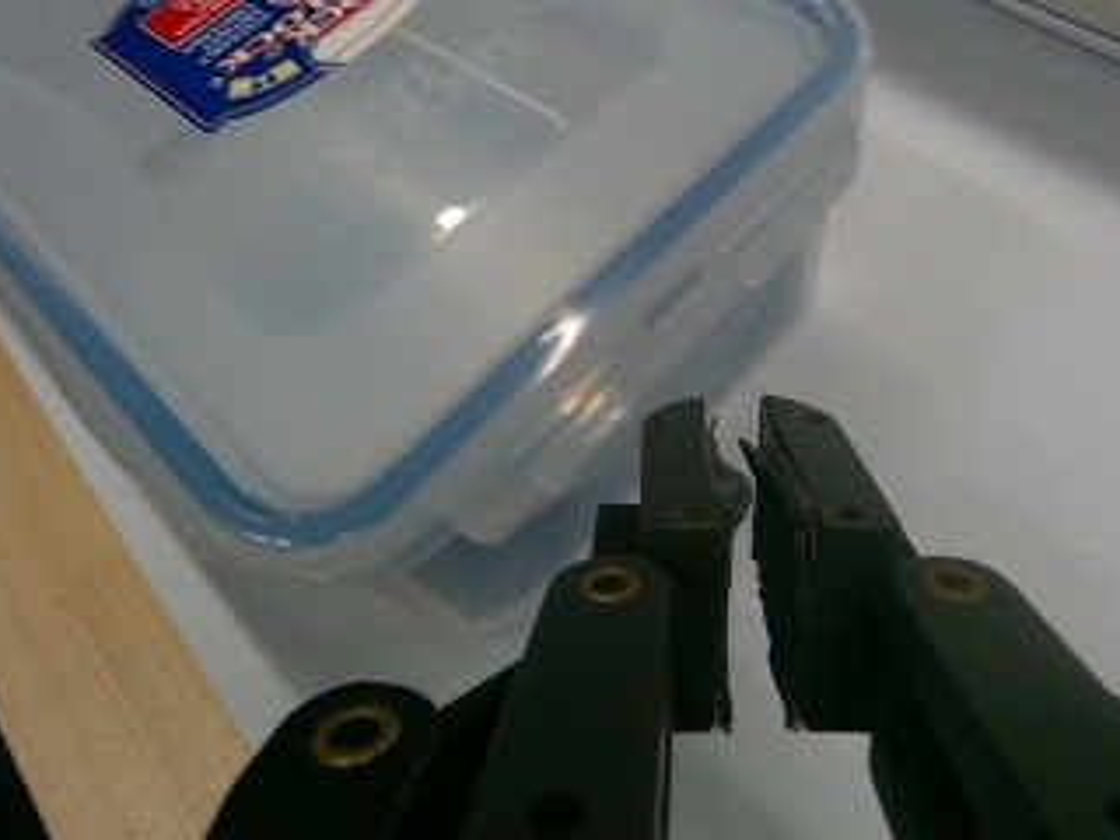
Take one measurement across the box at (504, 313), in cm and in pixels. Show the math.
Real size ≈ 14.5 cm
Opposite edges: (12, 313), (799, 313)
Size in pixels = 799 - 12 = 787 px
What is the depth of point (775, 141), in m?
0.114
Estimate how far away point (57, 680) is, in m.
0.156
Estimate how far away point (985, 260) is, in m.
0.179
